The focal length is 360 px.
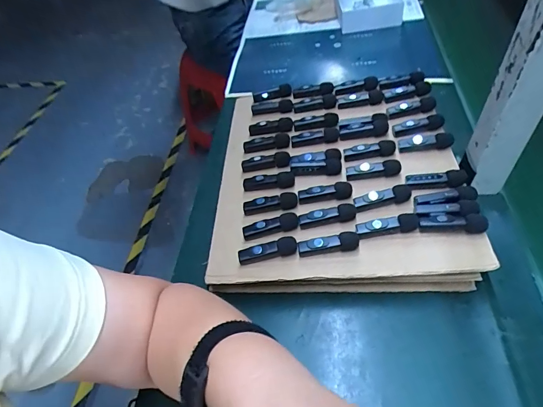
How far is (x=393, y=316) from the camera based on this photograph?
1.250ft

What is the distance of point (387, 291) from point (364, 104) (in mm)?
275

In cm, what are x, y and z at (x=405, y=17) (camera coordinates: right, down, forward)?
(27.2, -37.9, 73.7)

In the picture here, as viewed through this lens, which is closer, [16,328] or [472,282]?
[16,328]

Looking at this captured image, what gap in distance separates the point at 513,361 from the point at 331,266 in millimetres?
187

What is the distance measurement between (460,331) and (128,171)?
1.587 meters

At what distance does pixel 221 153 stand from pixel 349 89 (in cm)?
21.9

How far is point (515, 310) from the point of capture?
36.7 cm

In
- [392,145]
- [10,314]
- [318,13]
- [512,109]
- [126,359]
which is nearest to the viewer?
[10,314]

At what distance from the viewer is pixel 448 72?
0.647 m

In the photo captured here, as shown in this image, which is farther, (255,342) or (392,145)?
(392,145)

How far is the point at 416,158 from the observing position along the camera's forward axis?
0.453 meters

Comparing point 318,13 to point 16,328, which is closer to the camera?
point 16,328

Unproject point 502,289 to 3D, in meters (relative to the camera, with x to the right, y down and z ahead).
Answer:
(0.243, 0.090, 0.382)

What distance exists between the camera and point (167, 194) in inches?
60.47

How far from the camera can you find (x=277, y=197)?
1.436ft

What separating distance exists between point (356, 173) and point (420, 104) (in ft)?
0.491

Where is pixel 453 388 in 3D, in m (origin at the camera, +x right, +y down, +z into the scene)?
(0.167, 0.171, 0.334)

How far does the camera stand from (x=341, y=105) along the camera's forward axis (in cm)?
53.3

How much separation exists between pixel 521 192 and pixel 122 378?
0.486 m

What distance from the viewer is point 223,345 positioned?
0.745 feet

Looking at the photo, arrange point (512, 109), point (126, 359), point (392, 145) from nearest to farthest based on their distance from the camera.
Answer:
point (126, 359), point (512, 109), point (392, 145)

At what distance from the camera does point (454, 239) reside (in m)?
0.376
